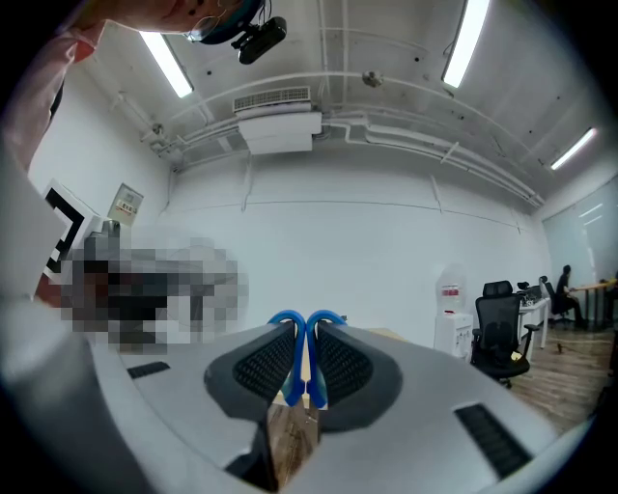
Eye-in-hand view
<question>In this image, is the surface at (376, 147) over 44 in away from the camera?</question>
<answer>Yes.</answer>
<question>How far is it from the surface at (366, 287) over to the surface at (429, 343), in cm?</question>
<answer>I get 91.1 cm.</answer>
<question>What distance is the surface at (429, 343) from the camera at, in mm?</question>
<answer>Estimated at 1052 mm.</answer>
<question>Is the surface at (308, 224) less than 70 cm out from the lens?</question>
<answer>No.</answer>
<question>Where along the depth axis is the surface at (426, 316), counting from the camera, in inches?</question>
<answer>I'd say 44.7 in.</answer>
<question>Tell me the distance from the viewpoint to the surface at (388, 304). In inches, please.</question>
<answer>I'd say 48.0 in.</answer>
